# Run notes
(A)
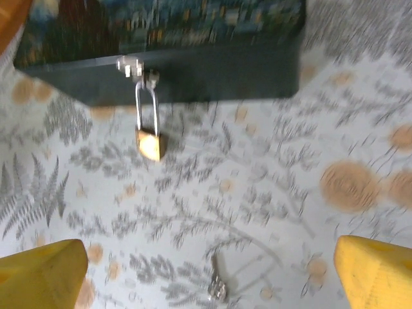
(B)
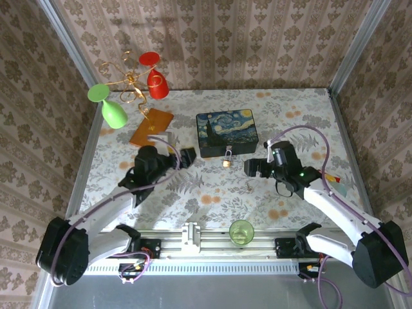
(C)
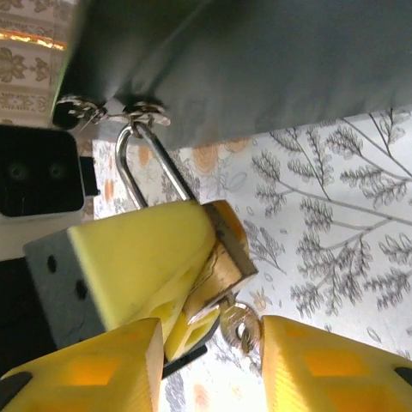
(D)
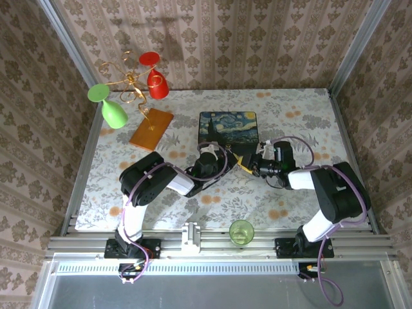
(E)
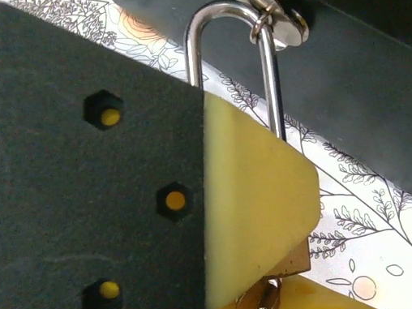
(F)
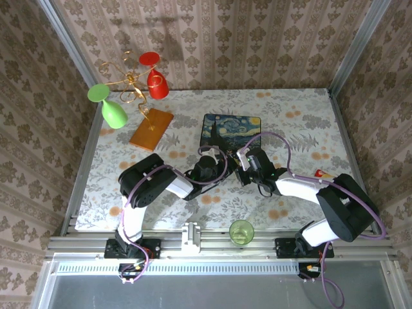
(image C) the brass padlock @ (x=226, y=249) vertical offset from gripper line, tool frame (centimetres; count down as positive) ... -2.1
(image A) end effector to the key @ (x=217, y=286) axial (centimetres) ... 6.8
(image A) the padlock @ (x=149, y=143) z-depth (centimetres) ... 23.2
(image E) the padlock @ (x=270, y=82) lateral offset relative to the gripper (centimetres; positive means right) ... 0.4
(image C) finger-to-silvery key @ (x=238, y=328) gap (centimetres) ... 0.9
